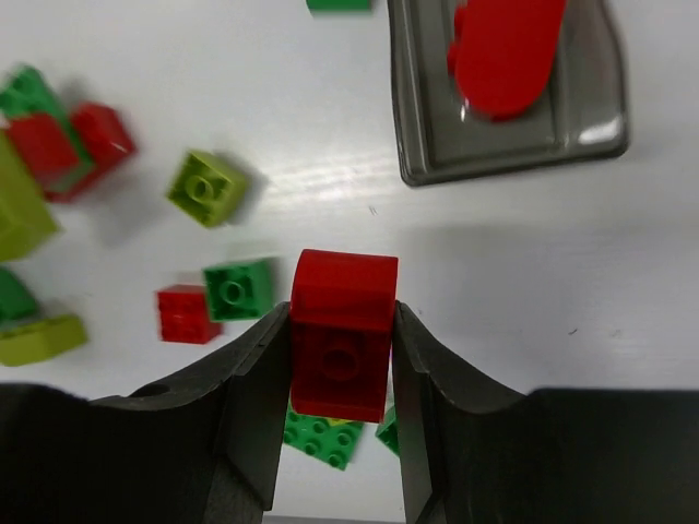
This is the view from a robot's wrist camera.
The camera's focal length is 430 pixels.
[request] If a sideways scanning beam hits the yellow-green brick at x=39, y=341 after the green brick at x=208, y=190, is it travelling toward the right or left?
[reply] Left
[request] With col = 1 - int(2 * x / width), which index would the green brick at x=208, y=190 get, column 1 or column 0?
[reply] Column 1
